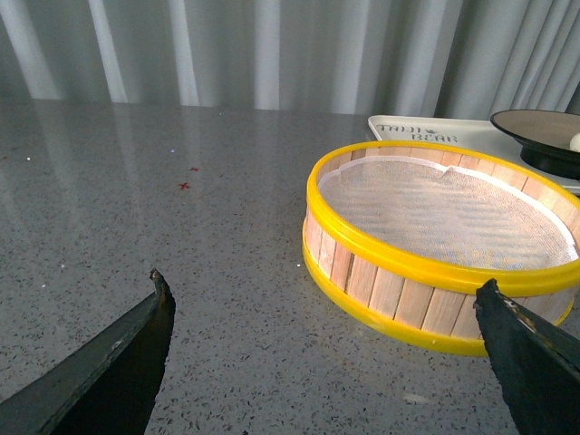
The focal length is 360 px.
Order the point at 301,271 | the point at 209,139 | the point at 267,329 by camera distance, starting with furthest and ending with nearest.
the point at 209,139, the point at 301,271, the point at 267,329

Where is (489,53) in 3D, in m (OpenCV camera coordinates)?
(0.352, -0.297, 0.630)

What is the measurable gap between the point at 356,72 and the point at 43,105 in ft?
1.978

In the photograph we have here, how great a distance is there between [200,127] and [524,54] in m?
0.574

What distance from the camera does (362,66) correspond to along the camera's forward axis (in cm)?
64.8

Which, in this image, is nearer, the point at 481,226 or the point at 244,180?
the point at 481,226

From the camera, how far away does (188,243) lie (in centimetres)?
32.2

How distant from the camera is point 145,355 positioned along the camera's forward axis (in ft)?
0.268

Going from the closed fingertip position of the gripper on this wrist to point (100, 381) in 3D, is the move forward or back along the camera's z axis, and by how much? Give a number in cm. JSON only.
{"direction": "back", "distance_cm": 3.6}

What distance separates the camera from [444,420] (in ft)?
0.632

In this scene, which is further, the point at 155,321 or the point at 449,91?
the point at 449,91

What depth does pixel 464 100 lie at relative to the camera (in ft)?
2.255

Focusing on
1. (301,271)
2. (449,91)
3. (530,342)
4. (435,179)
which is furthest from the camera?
(449,91)

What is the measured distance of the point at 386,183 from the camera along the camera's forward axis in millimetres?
371

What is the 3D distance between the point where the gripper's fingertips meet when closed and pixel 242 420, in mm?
124

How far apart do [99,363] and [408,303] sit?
0.627 feet

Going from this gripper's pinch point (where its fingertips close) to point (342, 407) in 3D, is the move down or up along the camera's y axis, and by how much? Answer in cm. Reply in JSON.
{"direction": "down", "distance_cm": 8.0}

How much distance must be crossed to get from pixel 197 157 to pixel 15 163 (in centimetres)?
22.6

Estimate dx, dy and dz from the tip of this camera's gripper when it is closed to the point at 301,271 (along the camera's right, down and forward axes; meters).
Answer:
(0.001, 0.018, 0.193)

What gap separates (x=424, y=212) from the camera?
332 millimetres

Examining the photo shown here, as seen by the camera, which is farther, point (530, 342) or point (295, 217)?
point (295, 217)

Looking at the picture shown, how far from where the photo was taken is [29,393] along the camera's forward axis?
0.062 m

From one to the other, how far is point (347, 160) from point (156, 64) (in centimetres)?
50.2

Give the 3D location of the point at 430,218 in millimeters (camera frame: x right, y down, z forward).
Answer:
(126, -4, 322)

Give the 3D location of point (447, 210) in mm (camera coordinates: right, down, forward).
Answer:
(147, -11, 335)

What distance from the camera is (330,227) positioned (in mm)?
245

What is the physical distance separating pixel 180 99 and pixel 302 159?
339mm
